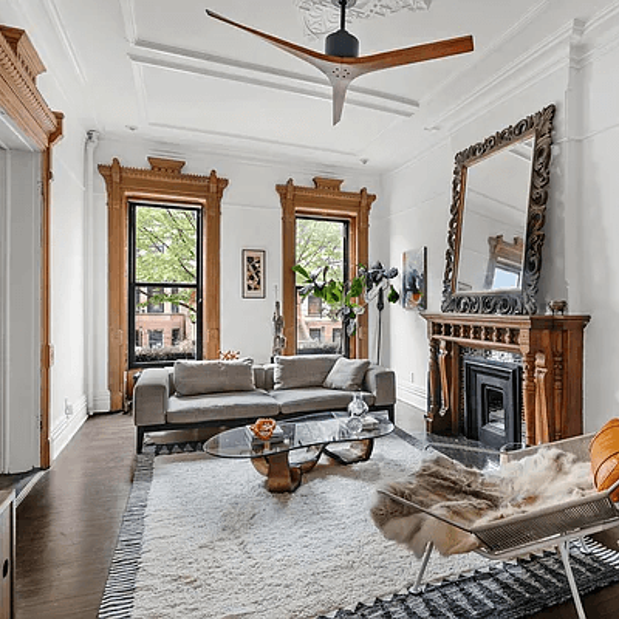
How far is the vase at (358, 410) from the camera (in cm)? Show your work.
Opposite edges: (361, 392), (350, 432)
Actual span ≈ 31.2 cm
Span in the image = √((361 - 350)² + (432 - 392)²) = 41 px
Focal length ≈ 520 px
Distance from the camera = focal length × actual span / span in the image = 520 × 31.2 / 41 = 395.7 cm
